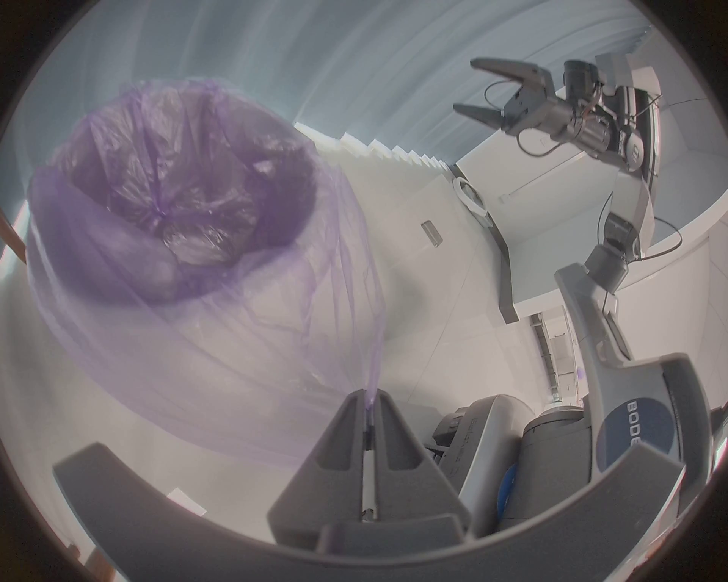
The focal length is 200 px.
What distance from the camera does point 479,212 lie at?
1.39 m

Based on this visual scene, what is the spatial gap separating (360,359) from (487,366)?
65.5 cm

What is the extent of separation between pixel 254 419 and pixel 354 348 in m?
0.21

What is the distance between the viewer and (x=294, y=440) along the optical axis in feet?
0.73

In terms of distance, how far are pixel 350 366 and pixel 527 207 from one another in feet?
6.63

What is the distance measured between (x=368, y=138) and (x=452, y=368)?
90.2cm

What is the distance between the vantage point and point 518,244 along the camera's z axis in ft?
5.09

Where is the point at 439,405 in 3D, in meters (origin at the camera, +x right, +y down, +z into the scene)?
(0.205, 0.305, 0.463)

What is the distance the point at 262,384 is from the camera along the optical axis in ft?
0.76

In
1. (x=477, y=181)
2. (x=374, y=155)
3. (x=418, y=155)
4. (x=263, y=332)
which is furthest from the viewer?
(x=477, y=181)

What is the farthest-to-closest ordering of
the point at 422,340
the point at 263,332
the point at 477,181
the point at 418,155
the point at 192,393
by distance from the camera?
the point at 477,181
the point at 418,155
the point at 422,340
the point at 263,332
the point at 192,393

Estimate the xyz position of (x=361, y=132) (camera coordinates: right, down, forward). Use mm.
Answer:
(-6, -614, 631)

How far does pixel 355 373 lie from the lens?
333mm

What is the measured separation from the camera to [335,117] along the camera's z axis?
1.638 ft

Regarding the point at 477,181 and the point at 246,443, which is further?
the point at 477,181

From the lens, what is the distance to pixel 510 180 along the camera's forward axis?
4.501 feet

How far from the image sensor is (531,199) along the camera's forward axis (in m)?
1.31

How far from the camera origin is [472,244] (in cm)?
112.2

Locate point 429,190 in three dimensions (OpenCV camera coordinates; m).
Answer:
(0.376, -0.573, 1.007)

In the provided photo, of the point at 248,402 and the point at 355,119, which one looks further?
the point at 355,119

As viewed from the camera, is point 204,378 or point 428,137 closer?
point 204,378

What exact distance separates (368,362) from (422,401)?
0.649ft

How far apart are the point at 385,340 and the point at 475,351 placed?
0.47 m
